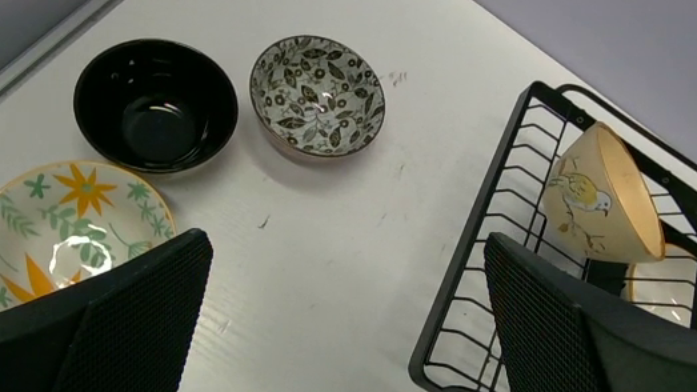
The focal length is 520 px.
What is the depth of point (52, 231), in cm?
36.5
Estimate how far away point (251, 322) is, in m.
0.401
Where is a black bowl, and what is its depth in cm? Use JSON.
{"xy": [156, 103], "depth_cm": 42.4}
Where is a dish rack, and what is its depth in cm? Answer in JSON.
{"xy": [455, 362], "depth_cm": 44.6}
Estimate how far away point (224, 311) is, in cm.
39.8
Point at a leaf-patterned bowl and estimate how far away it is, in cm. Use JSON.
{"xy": [319, 99], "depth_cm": 48.8}
